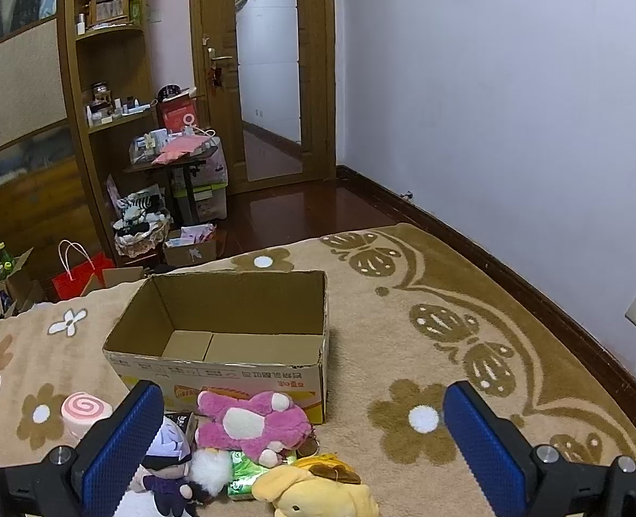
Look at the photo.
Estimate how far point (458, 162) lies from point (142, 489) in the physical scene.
1.59 metres

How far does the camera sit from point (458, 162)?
1.41 metres

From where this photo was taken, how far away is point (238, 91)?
1.84 metres

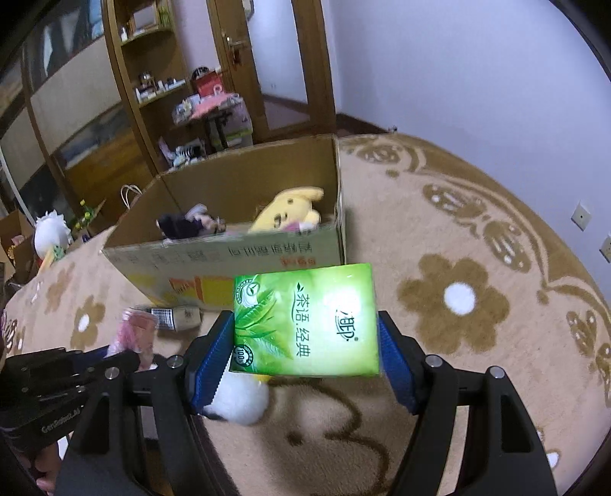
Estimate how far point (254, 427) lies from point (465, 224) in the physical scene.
0.34 metres

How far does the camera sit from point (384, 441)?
0.13 metres

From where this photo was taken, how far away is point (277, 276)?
0.12 metres

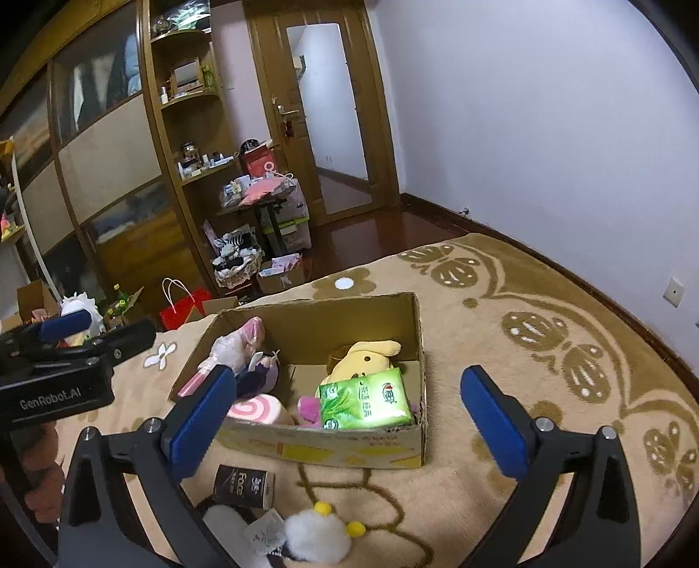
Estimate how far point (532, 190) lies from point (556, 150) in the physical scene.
0.26 metres

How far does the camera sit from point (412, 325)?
0.29 metres

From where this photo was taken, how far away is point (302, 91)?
1.56 metres

